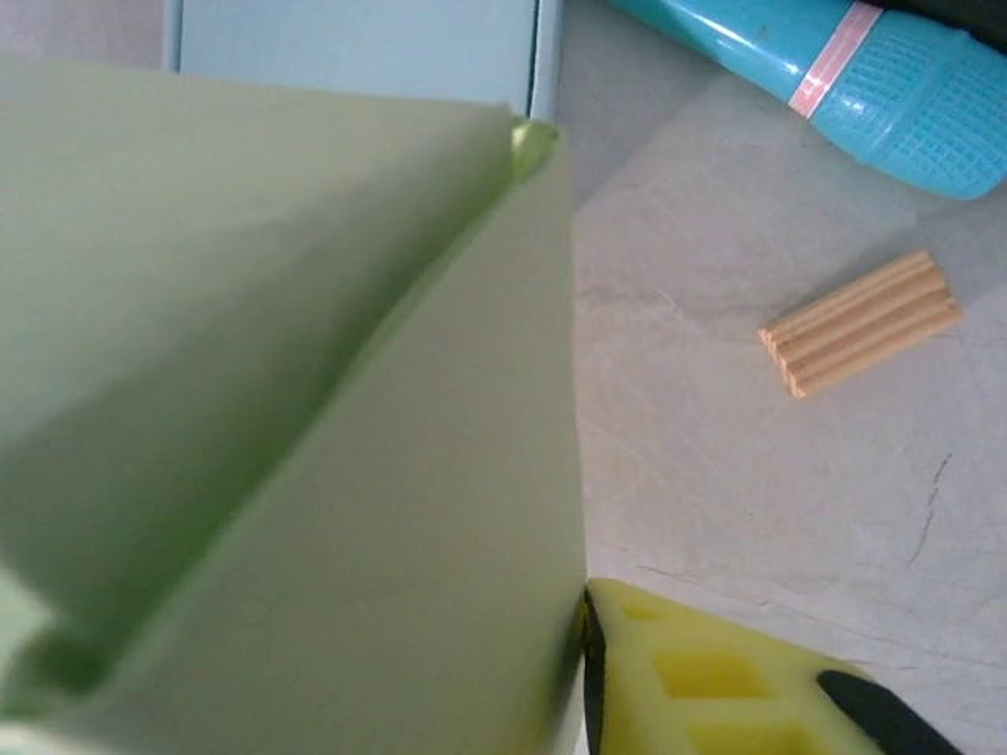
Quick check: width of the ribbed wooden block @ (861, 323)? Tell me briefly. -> A gripper closing on the ribbed wooden block @ (861, 323) needs an opening of about 2.8 centimetres.
